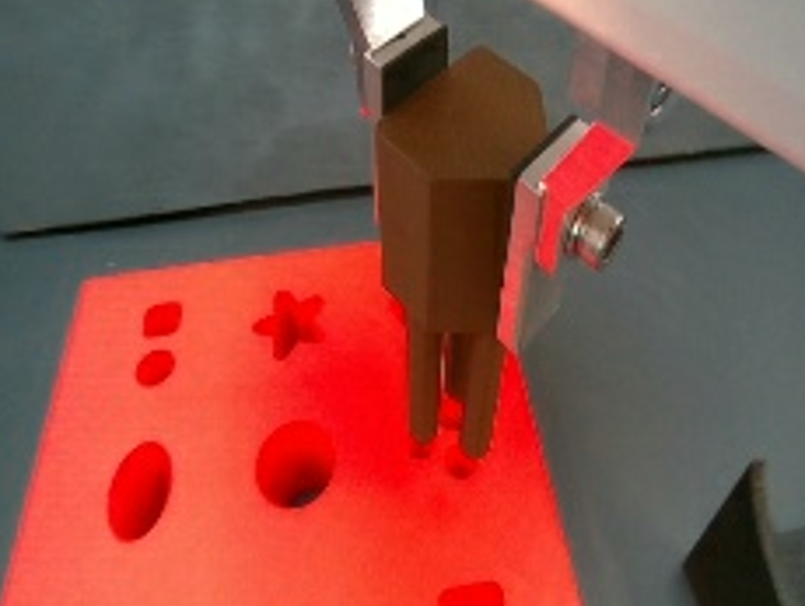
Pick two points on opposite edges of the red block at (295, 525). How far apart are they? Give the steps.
Physical span ≈ 22.8 cm
Edges: (22, 525), (558, 525)
Span in pixels = 558 - 22 = 536 px
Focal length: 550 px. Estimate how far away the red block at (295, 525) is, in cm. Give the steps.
Depth = focal length * physical span / span in pixels = 550 * 22.8 / 536 = 23.4 cm
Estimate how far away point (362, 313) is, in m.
0.291
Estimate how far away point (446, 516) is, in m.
0.236
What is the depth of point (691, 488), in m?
0.302
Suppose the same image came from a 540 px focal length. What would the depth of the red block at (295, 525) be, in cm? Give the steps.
Depth = focal length * physical span / span in pixels = 540 * 22.8 / 536 = 23.0 cm
